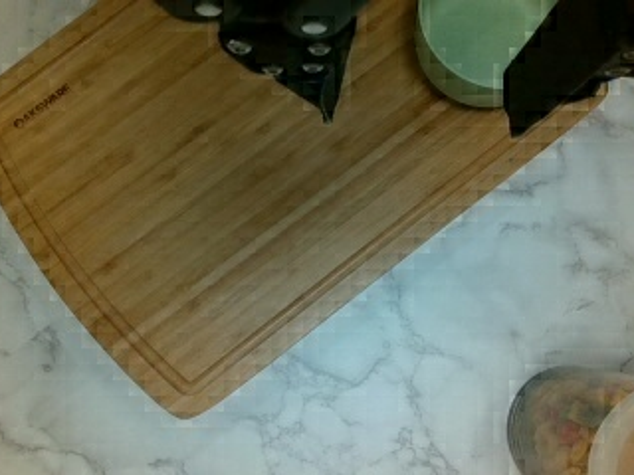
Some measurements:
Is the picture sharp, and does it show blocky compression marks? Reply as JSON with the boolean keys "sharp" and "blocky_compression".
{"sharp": false, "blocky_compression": true}
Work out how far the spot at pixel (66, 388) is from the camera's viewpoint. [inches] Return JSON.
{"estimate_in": 17.5}
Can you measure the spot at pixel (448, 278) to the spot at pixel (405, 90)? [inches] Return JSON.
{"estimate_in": 5.7}
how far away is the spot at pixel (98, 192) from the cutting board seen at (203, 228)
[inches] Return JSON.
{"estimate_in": 3.2}
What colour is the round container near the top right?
Pale green
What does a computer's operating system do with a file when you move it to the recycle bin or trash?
It usually keeps the file in a holding area so it can be restored until the bin is emptied.
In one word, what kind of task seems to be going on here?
Cooking
